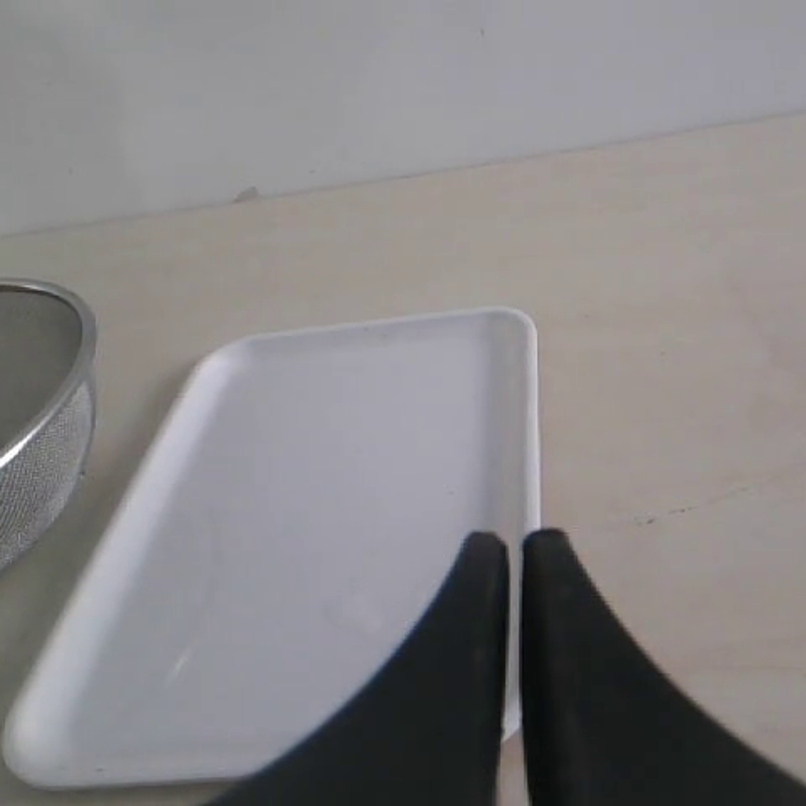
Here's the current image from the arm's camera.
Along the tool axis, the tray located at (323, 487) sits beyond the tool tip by 26 centimeters.
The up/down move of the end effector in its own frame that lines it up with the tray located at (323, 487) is 12 centimeters down.
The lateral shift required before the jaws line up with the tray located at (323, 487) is 9 centimeters to the left.
